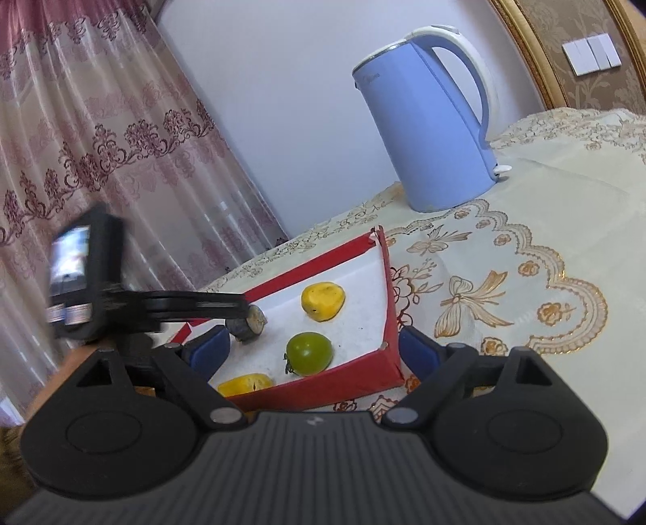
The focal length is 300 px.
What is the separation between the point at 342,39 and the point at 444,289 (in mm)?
1059

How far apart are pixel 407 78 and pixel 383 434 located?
0.391m

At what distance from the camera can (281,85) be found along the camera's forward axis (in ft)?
3.644

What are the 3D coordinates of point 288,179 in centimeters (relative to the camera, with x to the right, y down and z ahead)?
(-11.6, -34.7, 134.3)

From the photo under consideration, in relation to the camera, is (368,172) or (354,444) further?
(368,172)

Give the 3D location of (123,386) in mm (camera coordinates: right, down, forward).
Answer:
(-48, 33, 60)

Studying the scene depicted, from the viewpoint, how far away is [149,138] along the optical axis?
3.667ft

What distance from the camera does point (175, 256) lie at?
110.1 cm

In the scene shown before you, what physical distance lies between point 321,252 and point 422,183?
199mm

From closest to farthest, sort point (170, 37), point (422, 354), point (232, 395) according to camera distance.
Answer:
point (422, 354)
point (232, 395)
point (170, 37)

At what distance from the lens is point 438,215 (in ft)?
1.230

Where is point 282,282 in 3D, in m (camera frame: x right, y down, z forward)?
(-0.039, 0.034, 0.380)

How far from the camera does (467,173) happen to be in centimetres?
34.9

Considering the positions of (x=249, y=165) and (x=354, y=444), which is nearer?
(x=354, y=444)

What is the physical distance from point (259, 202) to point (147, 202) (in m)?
0.563

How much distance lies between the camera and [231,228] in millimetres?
1358

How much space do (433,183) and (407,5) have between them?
0.809 metres

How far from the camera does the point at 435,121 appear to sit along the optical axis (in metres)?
0.336

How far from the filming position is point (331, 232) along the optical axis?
1.872ft

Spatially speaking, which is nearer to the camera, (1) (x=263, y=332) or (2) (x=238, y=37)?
(1) (x=263, y=332)

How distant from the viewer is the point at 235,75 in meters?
1.157

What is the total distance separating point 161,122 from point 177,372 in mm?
1441

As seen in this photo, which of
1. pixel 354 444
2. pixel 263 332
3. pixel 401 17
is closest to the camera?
pixel 354 444
